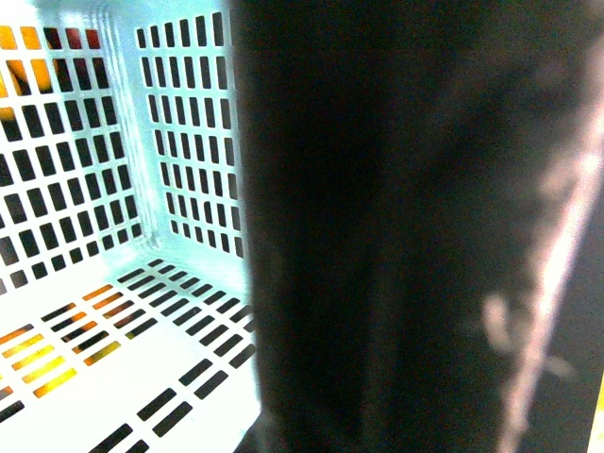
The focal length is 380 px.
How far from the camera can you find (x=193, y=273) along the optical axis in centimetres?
33.5

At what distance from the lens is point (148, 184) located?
1.075ft

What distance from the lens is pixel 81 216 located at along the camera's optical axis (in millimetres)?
308

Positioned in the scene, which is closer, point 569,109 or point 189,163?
point 569,109

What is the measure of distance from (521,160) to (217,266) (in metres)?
0.26

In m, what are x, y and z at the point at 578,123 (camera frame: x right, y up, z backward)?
(0.078, 0.030, -0.104)

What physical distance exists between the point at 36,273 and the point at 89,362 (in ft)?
0.31

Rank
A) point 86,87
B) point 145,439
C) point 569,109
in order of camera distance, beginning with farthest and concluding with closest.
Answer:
point 86,87 > point 145,439 > point 569,109

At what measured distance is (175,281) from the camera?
0.33 m

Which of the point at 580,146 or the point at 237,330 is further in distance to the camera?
the point at 237,330

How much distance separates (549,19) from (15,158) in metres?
0.31

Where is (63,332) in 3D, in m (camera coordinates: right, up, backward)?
(-0.166, -0.070, -0.260)

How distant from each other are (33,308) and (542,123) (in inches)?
13.56

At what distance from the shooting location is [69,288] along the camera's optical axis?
0.31 meters

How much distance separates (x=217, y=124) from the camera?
28.1 centimetres

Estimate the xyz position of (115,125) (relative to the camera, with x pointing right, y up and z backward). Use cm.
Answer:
(-15.1, 8.7, -30.3)

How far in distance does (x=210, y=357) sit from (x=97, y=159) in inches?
7.23

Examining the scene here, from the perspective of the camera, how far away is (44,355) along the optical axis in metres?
0.25

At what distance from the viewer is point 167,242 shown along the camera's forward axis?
1.137 ft

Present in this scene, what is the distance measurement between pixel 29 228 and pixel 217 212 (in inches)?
5.45

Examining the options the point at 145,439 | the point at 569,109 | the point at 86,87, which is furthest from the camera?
the point at 86,87

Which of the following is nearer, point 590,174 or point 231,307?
point 590,174

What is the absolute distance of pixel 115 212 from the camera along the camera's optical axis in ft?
1.07
